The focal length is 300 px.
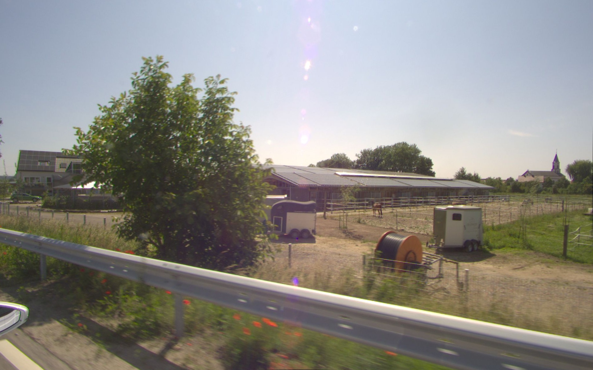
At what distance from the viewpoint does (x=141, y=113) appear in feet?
20.8

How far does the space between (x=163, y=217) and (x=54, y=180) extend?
3129 inches

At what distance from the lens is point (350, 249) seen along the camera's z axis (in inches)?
749

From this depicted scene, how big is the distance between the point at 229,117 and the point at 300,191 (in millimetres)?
37944

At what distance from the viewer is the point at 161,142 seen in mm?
6391

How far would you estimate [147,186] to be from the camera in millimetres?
6426

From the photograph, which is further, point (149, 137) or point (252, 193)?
point (252, 193)

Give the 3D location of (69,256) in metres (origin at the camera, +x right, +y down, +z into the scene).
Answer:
(-3.52, 0.98, 4.69)

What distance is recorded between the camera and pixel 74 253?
15.2 feet

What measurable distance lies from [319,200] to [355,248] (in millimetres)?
29795

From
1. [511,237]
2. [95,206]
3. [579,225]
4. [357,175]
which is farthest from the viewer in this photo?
[357,175]

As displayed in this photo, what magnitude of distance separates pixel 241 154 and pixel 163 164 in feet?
7.07

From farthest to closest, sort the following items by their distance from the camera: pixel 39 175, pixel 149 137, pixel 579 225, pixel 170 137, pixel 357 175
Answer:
pixel 39 175
pixel 357 175
pixel 579 225
pixel 170 137
pixel 149 137

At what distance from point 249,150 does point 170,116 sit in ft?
7.04

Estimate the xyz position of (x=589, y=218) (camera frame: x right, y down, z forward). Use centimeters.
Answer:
(3521, 318, 3644)

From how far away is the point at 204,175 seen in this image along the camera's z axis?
24.9 ft

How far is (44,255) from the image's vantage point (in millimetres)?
5450

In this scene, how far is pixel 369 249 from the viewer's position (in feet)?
63.5

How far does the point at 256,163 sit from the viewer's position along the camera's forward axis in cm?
749

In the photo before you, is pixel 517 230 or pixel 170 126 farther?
pixel 517 230

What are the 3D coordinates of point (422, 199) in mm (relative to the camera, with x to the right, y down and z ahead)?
(22202, 1533, 53507)

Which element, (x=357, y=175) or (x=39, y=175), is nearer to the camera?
(x=357, y=175)

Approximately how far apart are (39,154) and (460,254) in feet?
284
